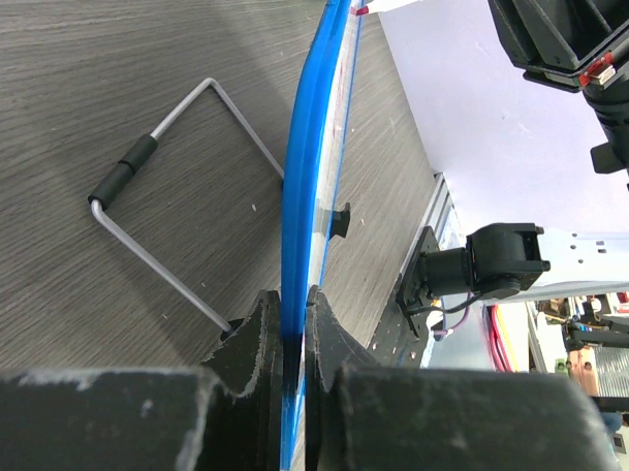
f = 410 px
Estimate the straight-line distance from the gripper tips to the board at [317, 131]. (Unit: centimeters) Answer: 7.4 cm.
